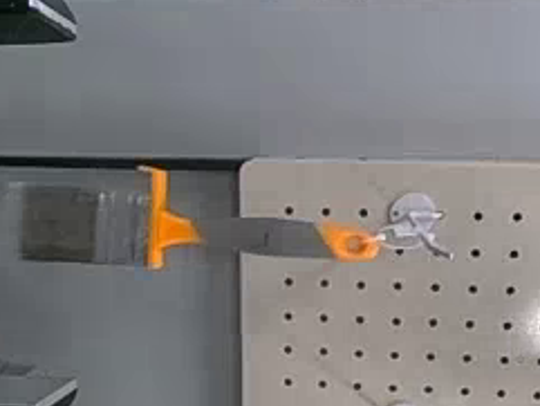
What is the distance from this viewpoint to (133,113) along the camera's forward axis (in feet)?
1.36

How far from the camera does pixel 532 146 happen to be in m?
0.37

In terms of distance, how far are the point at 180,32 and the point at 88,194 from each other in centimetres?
16.6

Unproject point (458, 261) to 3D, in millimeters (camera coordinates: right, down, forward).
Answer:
(145, 45, 364)

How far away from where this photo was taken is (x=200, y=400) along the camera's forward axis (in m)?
0.45

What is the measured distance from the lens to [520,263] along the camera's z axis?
356 millimetres

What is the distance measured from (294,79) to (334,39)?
4.4 cm

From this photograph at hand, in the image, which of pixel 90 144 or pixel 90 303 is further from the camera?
pixel 90 303

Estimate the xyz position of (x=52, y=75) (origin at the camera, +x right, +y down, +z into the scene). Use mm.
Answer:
(-180, -107, 422)

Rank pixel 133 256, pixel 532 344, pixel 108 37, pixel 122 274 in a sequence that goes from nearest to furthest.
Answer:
pixel 133 256
pixel 532 344
pixel 108 37
pixel 122 274

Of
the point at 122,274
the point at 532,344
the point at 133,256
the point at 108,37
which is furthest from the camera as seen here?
the point at 122,274

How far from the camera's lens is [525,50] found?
1.173 feet

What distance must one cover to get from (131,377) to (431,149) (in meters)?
0.34

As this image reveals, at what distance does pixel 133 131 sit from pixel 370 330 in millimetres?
256

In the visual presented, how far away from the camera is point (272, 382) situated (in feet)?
1.32

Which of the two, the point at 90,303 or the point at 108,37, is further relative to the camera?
the point at 90,303

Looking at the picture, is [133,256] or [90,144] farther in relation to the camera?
[90,144]

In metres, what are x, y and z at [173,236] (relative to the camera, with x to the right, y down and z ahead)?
(-0.060, 0.022, 0.314)

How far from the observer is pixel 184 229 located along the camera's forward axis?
0.32 meters

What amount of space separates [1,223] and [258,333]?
257mm

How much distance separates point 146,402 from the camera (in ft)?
1.52

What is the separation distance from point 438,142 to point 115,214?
0.804 feet

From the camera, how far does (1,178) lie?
0.45 metres
